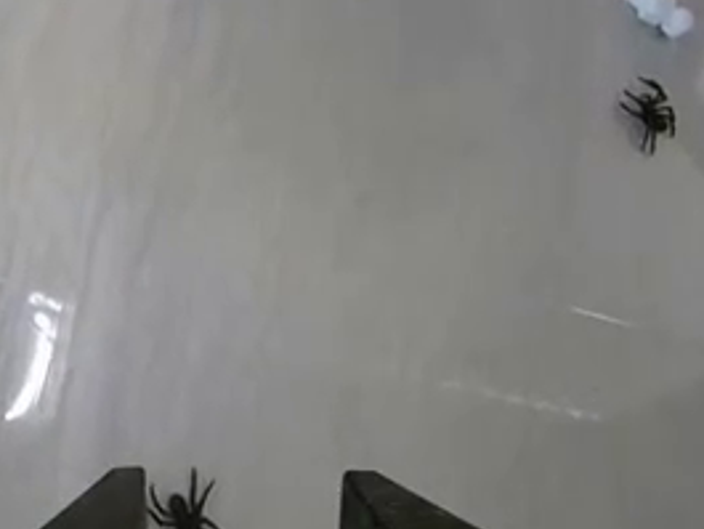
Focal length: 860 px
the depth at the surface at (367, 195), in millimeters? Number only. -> 346
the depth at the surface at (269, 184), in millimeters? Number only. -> 323
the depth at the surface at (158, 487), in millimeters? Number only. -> 278
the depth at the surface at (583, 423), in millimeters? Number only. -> 387
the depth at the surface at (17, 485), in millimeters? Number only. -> 253
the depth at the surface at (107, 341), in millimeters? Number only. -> 278
